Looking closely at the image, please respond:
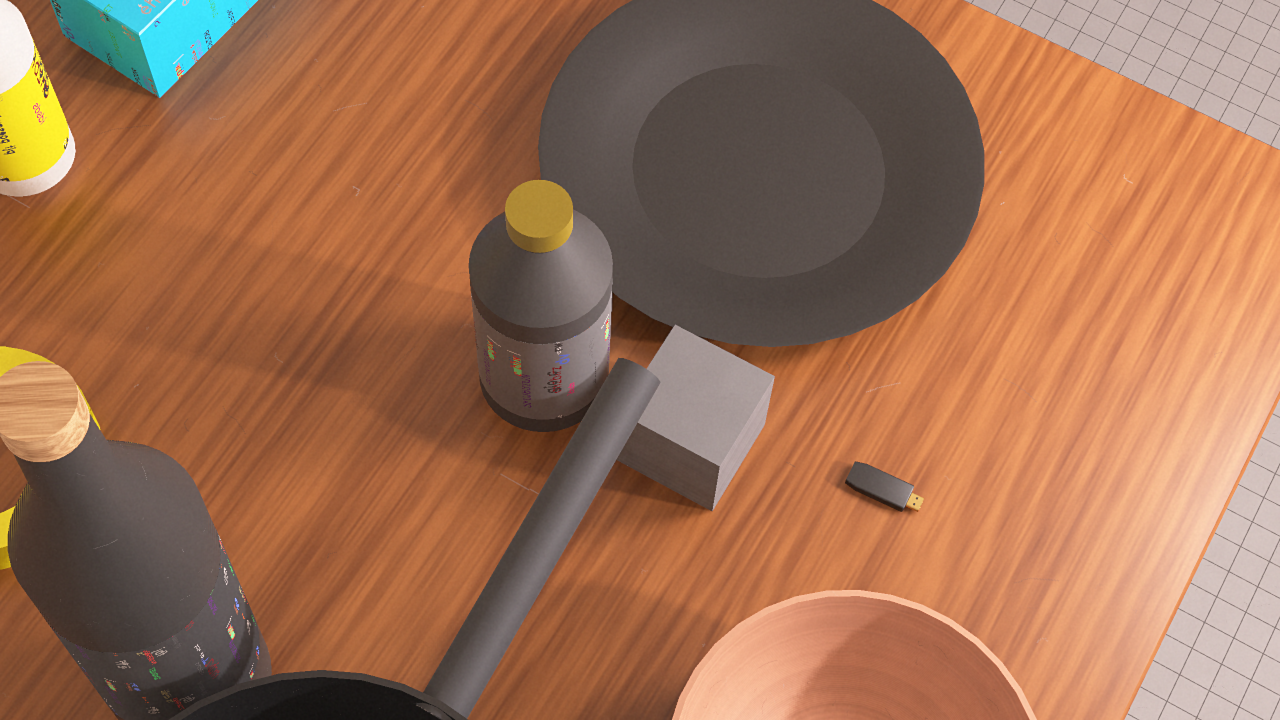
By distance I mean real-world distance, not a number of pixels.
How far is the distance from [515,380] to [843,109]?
267mm

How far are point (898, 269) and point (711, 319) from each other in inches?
4.12

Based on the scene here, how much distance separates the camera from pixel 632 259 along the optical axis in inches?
39.81

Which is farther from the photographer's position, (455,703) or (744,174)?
(744,174)

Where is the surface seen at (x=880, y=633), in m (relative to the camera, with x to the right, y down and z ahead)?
(0.112, 0.128, 0.899)

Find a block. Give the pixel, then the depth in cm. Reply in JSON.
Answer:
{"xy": [698, 418], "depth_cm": 92.4}

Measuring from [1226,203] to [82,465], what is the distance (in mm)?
654

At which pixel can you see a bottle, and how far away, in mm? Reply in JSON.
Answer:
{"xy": [121, 556], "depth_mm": 715}

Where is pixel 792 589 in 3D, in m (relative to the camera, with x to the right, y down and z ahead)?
(0.075, 0.113, 0.944)

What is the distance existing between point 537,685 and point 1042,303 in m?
0.338

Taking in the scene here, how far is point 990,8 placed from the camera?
7.502ft

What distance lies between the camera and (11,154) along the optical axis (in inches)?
39.28

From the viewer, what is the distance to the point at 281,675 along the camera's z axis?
2.618 ft

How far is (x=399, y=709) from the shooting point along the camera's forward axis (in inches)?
32.30

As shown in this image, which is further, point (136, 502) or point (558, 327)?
point (558, 327)

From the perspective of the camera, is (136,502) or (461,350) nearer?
(136,502)

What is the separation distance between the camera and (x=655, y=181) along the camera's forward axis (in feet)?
3.428

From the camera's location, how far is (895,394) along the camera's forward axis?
99.5cm

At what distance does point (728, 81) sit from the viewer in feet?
3.531
